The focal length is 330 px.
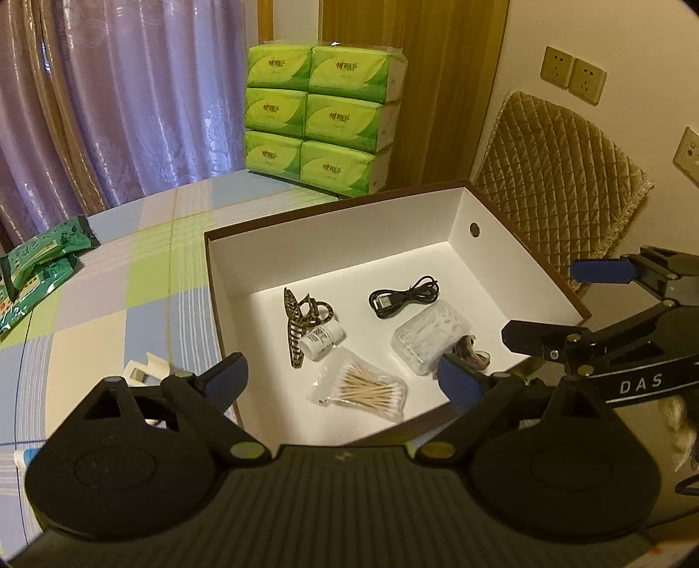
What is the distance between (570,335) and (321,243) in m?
0.310

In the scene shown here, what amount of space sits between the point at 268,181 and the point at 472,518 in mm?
620

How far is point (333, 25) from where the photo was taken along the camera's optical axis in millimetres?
468

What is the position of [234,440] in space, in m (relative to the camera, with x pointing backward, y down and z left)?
(-0.063, 0.036, 0.024)

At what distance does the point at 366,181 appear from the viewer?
505 millimetres

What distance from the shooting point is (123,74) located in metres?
0.894

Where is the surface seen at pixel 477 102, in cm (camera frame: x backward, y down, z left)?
(-73.8, -48.0, -36.4)

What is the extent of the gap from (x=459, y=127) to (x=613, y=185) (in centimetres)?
44.7

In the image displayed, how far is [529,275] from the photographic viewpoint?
34.2cm

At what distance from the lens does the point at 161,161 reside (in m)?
1.246

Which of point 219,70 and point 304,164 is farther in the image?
point 219,70

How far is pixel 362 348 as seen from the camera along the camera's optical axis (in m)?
0.371

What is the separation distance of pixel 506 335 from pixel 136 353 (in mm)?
403

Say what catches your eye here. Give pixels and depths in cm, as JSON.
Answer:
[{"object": "striped hair clip", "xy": [302, 323], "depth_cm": 36.3}, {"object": "brown box", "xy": [337, 245], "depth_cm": 40.8}, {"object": "checked tablecloth", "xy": [131, 280], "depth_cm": 42.0}]

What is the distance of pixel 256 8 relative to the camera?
0.686 m

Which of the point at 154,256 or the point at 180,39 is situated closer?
the point at 154,256

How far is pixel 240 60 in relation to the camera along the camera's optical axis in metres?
1.075

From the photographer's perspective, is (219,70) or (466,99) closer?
(466,99)
